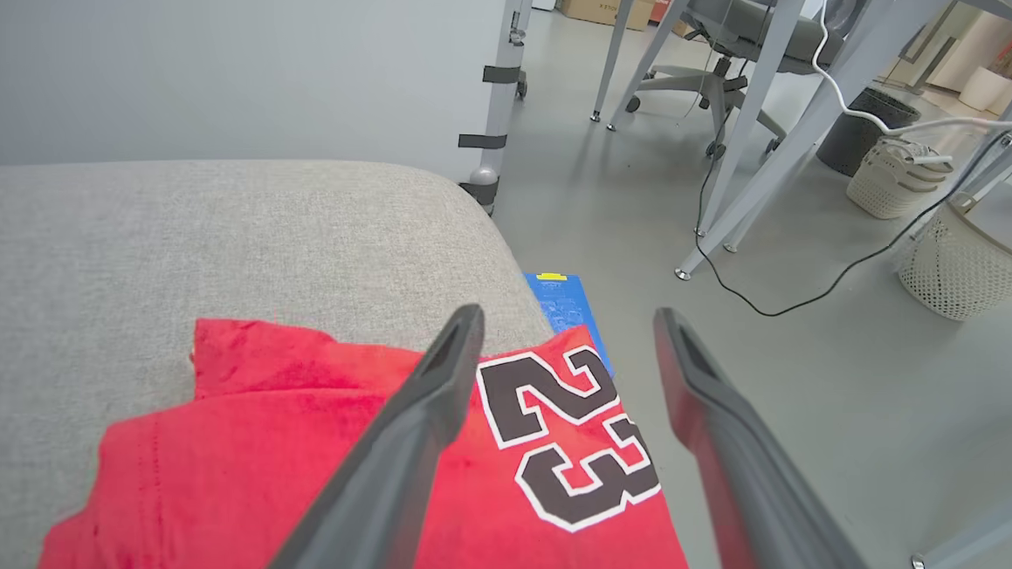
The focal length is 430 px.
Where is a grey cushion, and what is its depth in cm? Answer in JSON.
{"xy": [346, 249], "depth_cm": 30.0}
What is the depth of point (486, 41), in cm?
52.5
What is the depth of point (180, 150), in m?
0.476
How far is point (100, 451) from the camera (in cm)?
15.0
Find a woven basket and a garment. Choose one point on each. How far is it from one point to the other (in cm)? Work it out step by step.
Woven basket: pixel (962, 273), depth ≈ 107.5 cm
Garment: pixel (217, 465), depth ≈ 15.8 cm
Gap in the image plane ≈ 119.7 cm
Depth gap = 107.5 - 15.8 = 91.7 cm
Straight-line distance = √(gap in the image plane² + depth gap²) = √(119.7² + 91.7²) = 150.8 cm
